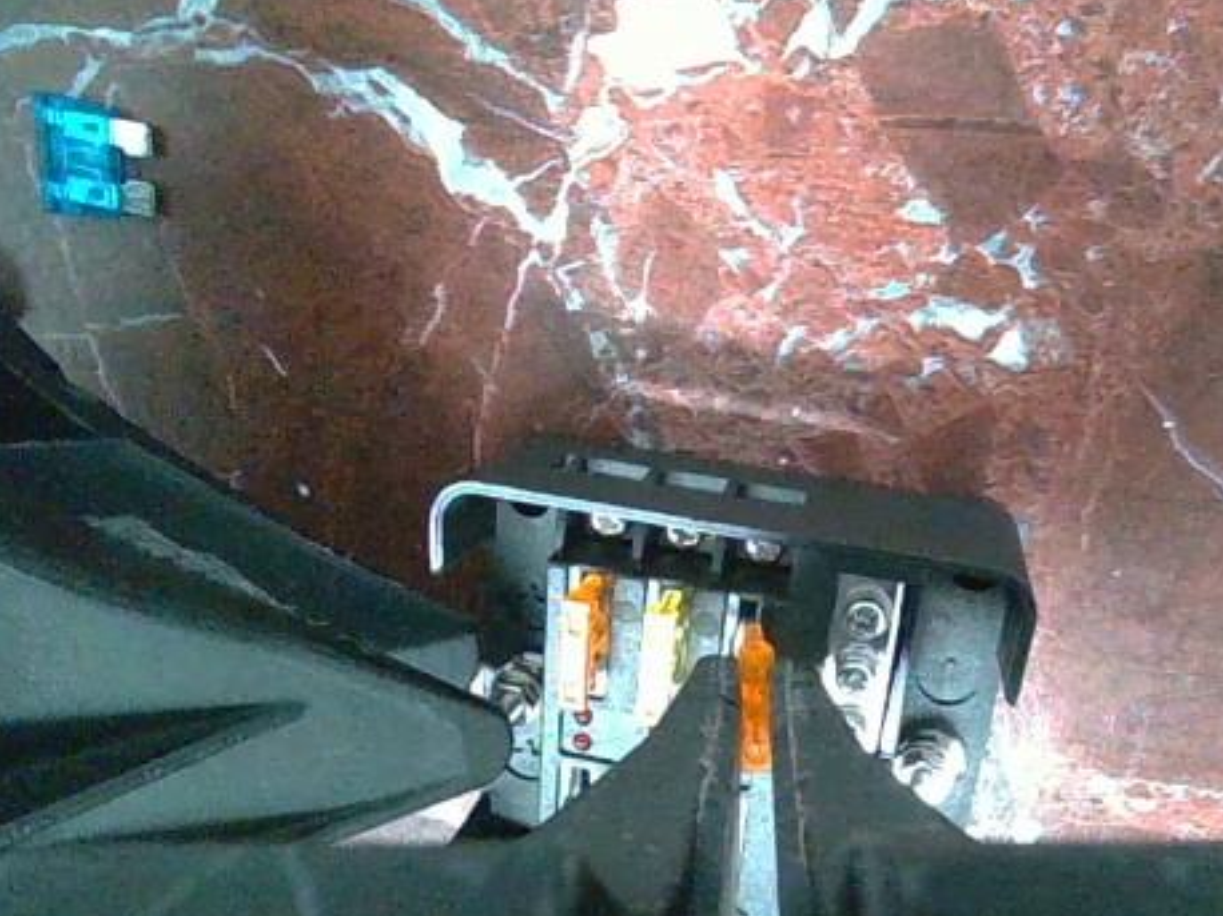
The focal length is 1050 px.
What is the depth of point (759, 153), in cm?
15.8
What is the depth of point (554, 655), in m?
0.16
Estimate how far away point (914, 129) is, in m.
0.15
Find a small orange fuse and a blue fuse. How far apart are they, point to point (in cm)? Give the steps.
Small orange fuse: pixel (751, 652), depth: about 14.6 cm
Blue fuse: pixel (86, 142), depth: about 17.1 cm
Gap in the image plane: about 13.7 cm
Depth gap = 17.1 - 14.6 = 2.5 cm
Straight-line distance = sqrt(gap in the image plane^2 + depth gap^2) = sqrt(13.7^2 + 2.5^2) = 13.9 cm
